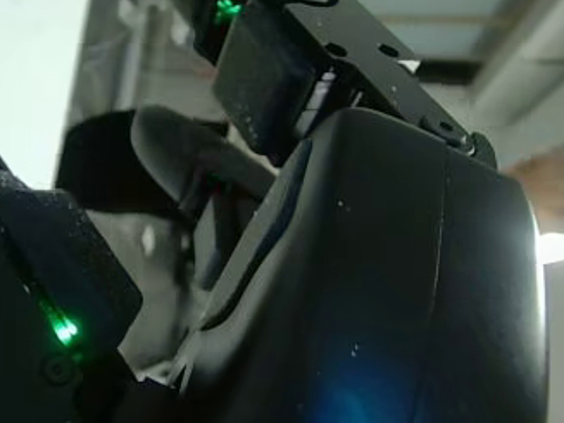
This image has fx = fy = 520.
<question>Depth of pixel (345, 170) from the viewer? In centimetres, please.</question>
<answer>7.2</answer>
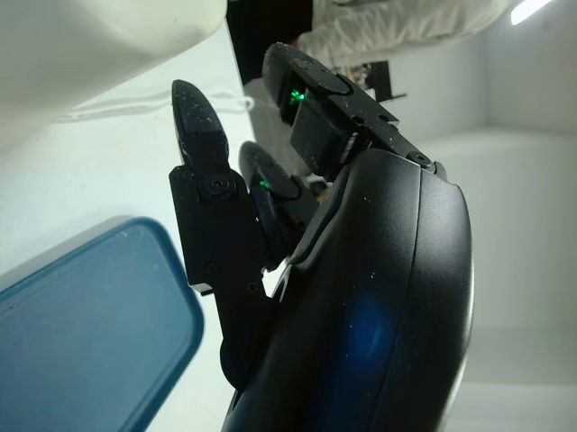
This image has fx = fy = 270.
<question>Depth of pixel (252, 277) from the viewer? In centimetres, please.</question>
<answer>7.2</answer>
